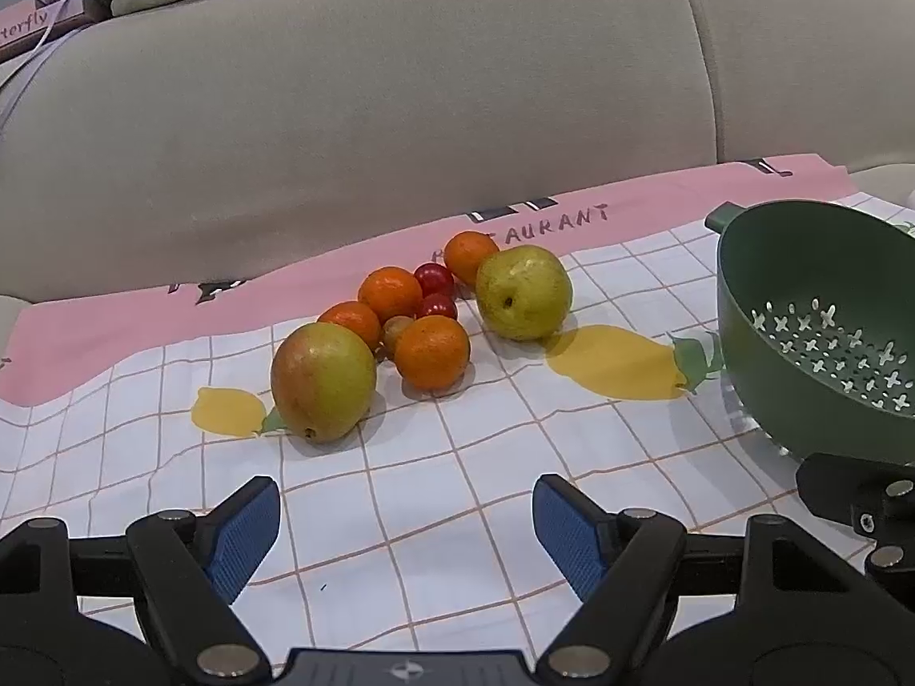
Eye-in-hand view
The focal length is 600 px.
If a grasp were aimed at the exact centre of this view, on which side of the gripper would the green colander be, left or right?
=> right
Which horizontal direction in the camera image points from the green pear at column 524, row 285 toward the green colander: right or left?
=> right
